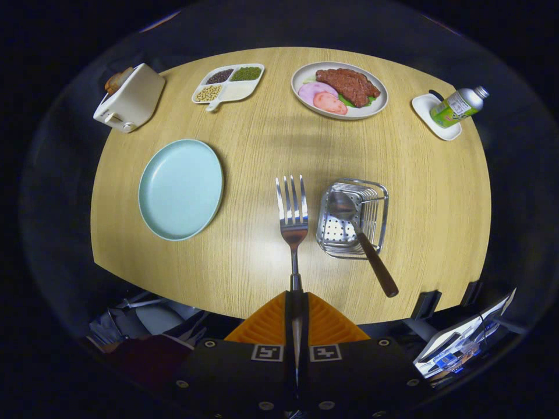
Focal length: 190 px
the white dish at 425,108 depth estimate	29.4 centimeters
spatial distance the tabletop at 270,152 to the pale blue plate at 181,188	18.9 centimeters
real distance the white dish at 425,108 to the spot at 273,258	51.8 centimeters
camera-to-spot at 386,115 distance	31.1 centimeters
